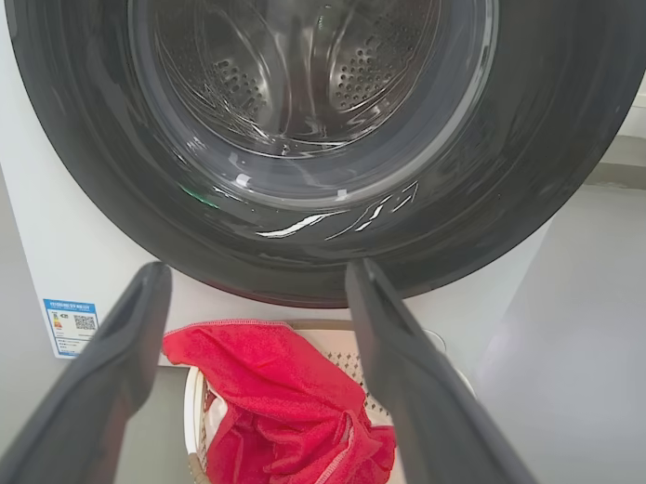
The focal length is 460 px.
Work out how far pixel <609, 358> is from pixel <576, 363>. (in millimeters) 65 mm
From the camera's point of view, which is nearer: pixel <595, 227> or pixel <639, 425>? pixel <639, 425>
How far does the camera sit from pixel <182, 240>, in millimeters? 463 mm
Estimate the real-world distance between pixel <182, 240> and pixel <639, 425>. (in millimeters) 695 mm
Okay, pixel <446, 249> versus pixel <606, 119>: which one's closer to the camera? pixel <606, 119>
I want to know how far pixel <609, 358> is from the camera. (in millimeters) 823 mm
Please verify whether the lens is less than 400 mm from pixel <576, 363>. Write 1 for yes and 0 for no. 0
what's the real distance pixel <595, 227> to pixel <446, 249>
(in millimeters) 890 mm
